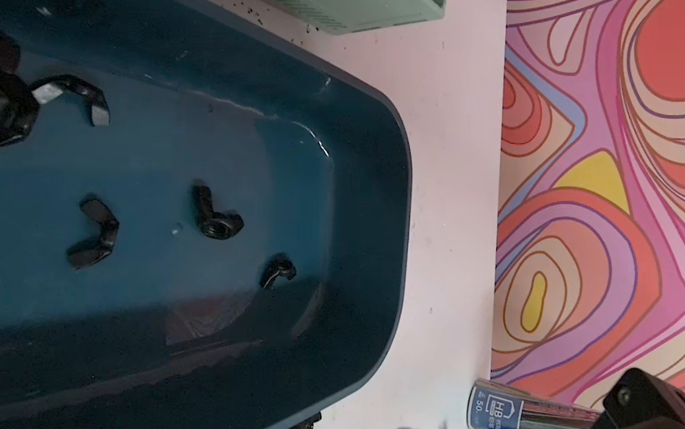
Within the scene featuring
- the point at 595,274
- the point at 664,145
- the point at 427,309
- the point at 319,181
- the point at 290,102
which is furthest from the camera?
the point at 595,274

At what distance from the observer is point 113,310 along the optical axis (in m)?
0.220

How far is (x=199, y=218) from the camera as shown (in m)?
0.249

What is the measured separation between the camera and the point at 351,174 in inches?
12.64

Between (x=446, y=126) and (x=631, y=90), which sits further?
(x=631, y=90)

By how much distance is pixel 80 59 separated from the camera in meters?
0.201

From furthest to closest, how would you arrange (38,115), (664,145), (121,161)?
(664,145)
(121,161)
(38,115)

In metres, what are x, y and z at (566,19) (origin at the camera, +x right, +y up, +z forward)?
(0.343, 0.279, 0.620)

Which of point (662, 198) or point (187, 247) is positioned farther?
point (662, 198)

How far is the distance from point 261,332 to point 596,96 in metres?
0.573

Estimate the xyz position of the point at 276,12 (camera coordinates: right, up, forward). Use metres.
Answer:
(-0.037, 0.115, 0.281)

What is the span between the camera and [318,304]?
32.2 cm

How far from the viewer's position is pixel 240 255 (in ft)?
0.893

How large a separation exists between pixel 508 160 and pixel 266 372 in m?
0.545

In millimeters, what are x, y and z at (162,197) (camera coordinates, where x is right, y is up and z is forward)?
(-83, 8, 234)

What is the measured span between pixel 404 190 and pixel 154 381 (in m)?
0.169

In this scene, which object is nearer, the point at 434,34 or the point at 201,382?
the point at 201,382

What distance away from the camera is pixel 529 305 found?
2.203 feet

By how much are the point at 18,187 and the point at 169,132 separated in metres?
0.063

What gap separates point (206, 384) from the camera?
0.250m

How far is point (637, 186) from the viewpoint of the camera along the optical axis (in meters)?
0.565

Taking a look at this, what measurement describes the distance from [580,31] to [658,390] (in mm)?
617

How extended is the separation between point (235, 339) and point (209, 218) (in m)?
0.071
